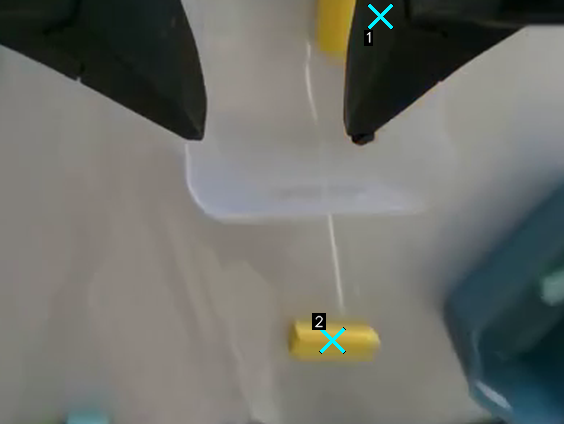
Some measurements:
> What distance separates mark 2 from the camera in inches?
15.2 inches.
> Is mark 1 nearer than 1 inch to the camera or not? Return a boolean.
False
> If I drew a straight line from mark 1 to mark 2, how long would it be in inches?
13.6 inches.
